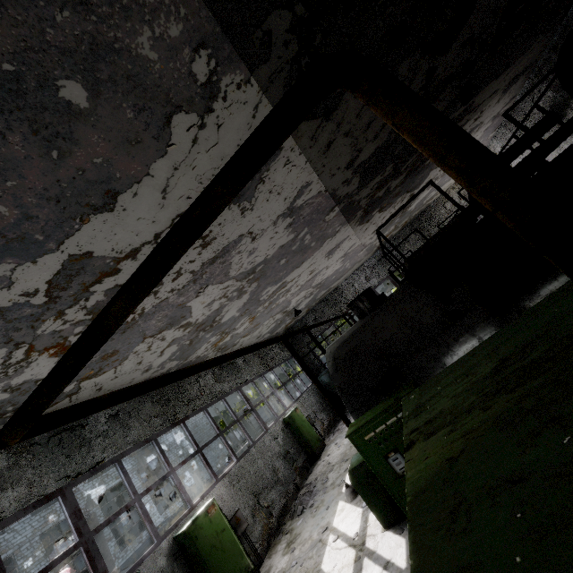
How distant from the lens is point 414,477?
1229 mm

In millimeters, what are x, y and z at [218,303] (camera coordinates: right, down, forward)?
(-2149, 555, 9109)

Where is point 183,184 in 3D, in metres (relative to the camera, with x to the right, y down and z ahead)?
(-1.59, -1.56, 4.39)

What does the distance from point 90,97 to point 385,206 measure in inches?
468

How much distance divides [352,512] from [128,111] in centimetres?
990

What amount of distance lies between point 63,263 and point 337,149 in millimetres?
5655

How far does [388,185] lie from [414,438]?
10.8m

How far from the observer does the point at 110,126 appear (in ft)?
10.2

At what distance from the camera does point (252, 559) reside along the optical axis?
8.76 meters

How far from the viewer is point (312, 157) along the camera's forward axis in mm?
6043

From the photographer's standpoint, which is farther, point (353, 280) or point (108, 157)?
point (353, 280)

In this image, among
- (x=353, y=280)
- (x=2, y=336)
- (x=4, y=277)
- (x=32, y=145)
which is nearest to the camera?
(x=32, y=145)

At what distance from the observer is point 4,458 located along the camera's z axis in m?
6.28

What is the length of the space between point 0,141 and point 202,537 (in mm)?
9523

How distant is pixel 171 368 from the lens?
11.2 meters

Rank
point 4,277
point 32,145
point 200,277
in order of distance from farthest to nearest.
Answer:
1. point 200,277
2. point 4,277
3. point 32,145

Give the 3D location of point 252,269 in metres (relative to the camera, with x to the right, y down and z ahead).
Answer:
(-1.04, -0.50, 8.68)

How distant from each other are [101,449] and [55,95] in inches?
338

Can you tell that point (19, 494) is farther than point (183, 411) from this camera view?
No

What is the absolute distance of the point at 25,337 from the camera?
4.77 meters

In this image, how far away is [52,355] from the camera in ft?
18.5

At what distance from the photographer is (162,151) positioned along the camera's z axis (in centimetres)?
374

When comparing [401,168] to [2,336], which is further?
[401,168]
